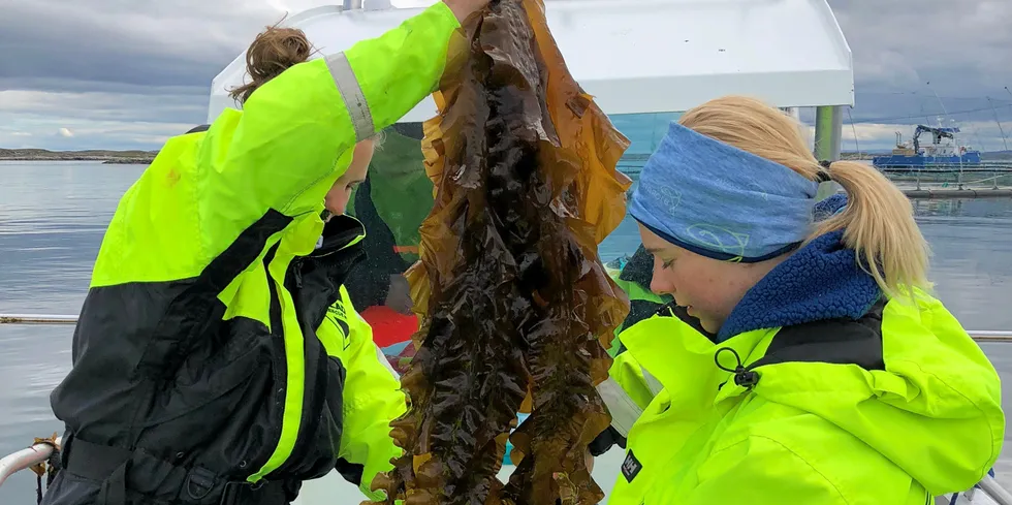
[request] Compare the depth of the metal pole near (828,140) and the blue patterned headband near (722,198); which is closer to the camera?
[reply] The blue patterned headband is the nearer one.
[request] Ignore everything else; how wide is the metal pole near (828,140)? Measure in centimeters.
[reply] About 4.9 centimeters across.
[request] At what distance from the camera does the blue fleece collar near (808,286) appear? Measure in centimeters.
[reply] The camera is 88.7 centimeters from the blue fleece collar near (808,286).
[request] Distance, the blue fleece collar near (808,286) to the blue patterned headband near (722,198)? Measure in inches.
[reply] Estimated: 4.7 inches.
